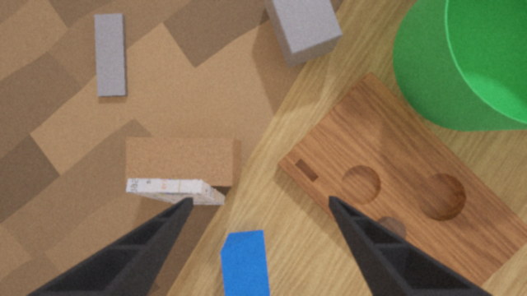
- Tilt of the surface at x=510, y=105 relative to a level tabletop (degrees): 0
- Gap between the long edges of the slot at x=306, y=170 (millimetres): 8
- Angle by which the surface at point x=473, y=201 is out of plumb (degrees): 90
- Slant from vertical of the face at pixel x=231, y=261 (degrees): 37
